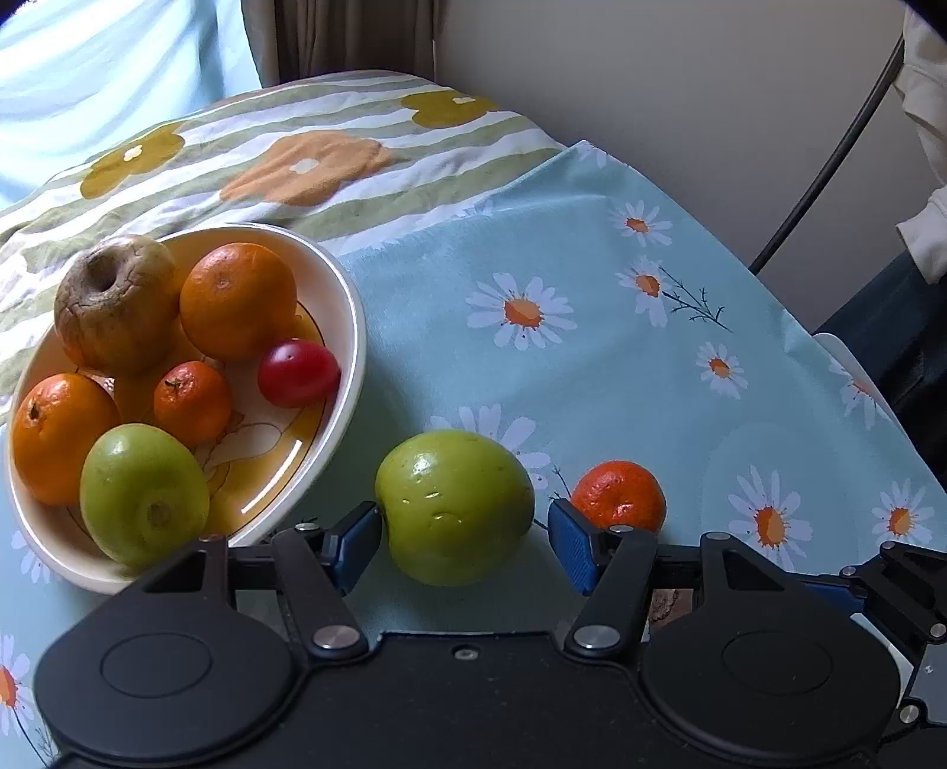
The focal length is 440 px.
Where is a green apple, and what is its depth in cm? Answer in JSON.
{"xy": [455, 495], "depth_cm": 12.4}
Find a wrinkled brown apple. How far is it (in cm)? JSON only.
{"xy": [116, 300], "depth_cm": 14.3}
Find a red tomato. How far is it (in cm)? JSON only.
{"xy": [297, 375], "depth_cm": 16.9}
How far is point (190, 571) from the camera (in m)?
0.080
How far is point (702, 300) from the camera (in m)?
0.271
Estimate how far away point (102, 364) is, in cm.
14.8
